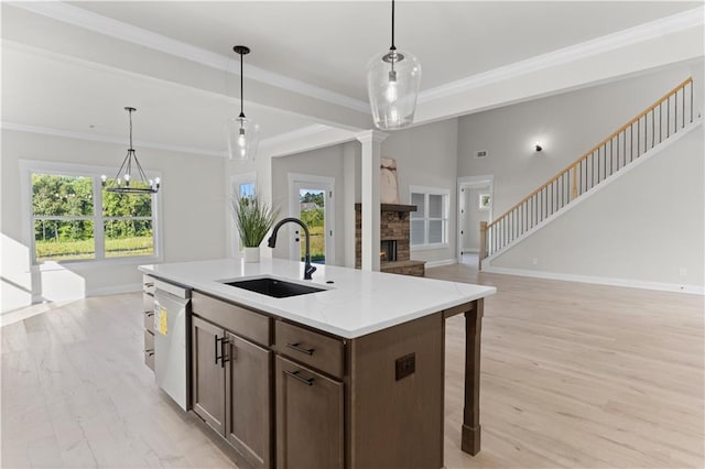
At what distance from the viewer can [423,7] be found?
278 cm

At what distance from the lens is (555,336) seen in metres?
3.95

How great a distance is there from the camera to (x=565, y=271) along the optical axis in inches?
299

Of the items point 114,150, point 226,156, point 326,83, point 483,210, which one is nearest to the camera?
point 326,83

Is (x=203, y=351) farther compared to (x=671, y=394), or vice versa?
(x=671, y=394)

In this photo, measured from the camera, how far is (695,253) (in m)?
6.14

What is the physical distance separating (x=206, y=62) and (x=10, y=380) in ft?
9.98

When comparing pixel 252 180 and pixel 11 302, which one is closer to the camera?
pixel 11 302

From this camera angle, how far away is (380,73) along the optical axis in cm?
200

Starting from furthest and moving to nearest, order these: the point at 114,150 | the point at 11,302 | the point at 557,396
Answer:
the point at 114,150
the point at 11,302
the point at 557,396

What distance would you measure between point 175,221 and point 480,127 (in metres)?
7.55

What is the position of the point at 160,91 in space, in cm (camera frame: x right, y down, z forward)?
(-213, -158, 423)

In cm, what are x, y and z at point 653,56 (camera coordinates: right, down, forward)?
(243, -143, 308)

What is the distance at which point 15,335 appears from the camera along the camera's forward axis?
410cm

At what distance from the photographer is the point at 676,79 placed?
715cm

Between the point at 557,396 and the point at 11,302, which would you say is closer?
the point at 557,396

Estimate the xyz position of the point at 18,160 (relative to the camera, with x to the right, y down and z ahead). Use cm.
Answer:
(-482, -107, 551)

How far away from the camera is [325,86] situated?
14.4 ft

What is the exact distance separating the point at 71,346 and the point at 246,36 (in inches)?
132

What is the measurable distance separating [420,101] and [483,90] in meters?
0.81

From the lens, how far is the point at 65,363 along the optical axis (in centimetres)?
330

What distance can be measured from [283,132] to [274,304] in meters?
5.14

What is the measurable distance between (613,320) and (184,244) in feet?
22.8
